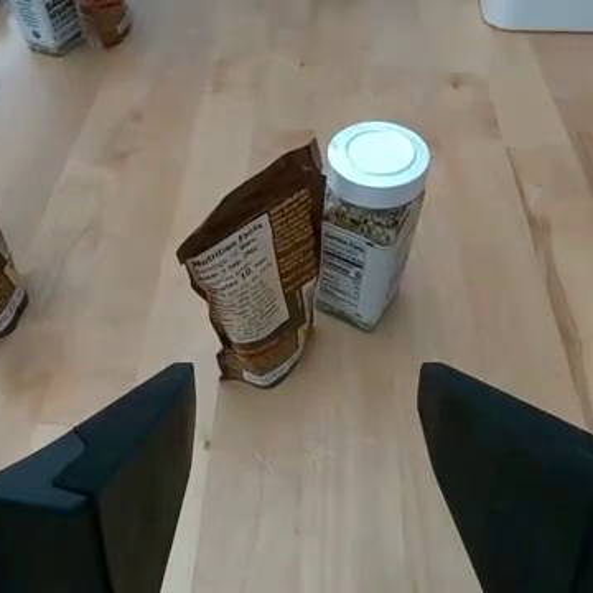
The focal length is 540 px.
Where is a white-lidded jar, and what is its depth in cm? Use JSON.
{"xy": [378, 157], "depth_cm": 22.9}
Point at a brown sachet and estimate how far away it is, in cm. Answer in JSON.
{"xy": [249, 252], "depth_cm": 22.1}
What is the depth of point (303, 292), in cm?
25.6
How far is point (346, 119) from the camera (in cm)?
41.6
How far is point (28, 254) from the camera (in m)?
0.352
